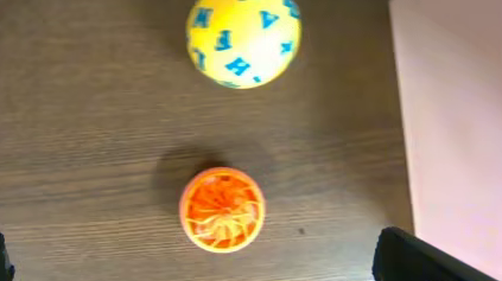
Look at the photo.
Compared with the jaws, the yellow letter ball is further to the right in the image.
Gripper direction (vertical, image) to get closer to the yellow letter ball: up.
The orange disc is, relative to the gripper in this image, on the right.
